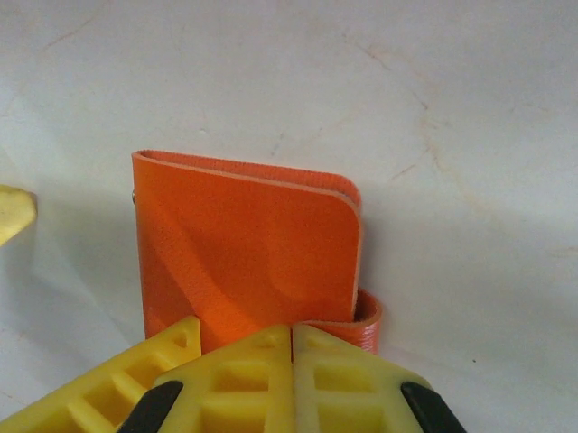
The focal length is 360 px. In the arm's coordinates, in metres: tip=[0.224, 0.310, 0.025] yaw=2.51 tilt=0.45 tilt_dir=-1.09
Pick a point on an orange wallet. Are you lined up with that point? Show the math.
Orange wallet: at (249, 247)
Going straight down, the gripper lands at: (311, 315)
Gap right in the picture ≈ -0.015 m
Gap up in the picture ≈ 0.024 m
Picture right, in the arm's axes = (cos(yaw), sin(yaw)) = (cos(2.51), sin(2.51)) = (-0.807, 0.590)
Picture up, in the arm's axes = (-sin(yaw), cos(yaw)) = (-0.590, -0.807)
Move = gap right × picture right + gap up × picture up = -0.015 × (-0.807, 0.590) + 0.024 × (-0.590, -0.807) = (-0.002, -0.028) m
New position = tip + move = (0.224, 0.310) + (-0.002, -0.028) = (0.222, 0.282) m
Length of the move = √((-0.002)² + (-0.028)²) = 0.028 m
Lined up (within 0.02 m)? 0.028 ≥ 0.02, so no
